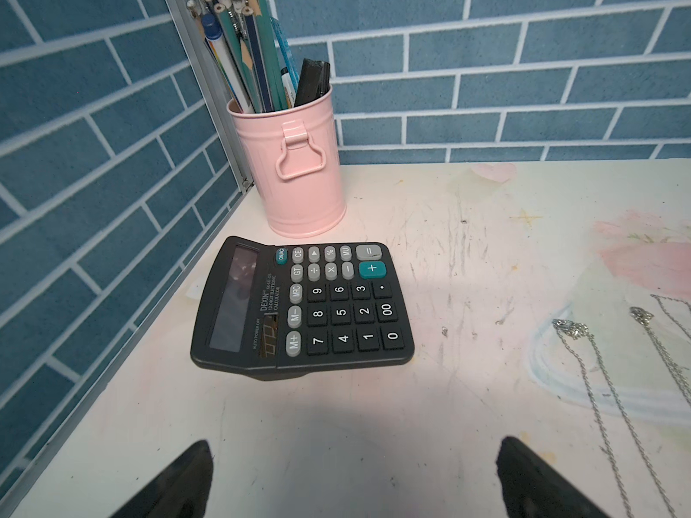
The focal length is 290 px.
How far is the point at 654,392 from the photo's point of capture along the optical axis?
16.5 cm

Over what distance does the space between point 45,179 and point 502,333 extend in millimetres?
381

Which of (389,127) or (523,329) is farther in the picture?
(389,127)

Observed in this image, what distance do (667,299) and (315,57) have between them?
384 mm

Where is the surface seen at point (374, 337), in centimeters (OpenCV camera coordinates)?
(2.0, 5.1, 19.4)

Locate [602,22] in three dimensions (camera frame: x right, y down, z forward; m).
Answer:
(0.245, -0.211, 0.284)

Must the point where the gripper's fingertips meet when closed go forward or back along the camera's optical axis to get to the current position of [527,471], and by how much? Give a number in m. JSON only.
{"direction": "back", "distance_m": 0.020}

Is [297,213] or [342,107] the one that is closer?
[297,213]

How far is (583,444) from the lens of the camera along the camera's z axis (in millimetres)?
150

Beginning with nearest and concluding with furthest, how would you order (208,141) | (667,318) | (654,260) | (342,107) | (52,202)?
(667,318)
(654,260)
(52,202)
(342,107)
(208,141)

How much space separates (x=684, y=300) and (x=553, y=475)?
0.791ft

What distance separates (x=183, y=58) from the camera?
1.212 ft

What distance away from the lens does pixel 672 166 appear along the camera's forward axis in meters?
0.324

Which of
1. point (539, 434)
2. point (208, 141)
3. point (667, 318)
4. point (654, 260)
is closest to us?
point (539, 434)

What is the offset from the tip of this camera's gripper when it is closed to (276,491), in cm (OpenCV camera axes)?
(-4.1, 6.2, 6.0)

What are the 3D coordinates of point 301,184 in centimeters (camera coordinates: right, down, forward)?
(-4.1, -6.5, 27.9)

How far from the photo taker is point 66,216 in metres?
0.265

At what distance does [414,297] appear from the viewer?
23.6 centimetres

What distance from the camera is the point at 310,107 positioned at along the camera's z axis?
247mm

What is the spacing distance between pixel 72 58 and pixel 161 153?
9.6cm

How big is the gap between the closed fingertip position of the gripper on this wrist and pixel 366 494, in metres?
0.081

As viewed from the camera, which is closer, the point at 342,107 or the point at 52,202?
the point at 52,202

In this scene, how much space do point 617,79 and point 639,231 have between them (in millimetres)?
163

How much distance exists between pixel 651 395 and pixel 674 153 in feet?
1.122

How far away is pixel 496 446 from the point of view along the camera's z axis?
155 millimetres

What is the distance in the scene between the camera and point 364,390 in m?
0.186

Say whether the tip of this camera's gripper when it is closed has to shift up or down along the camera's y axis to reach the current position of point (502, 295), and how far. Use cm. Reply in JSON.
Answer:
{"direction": "up", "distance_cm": 2.8}
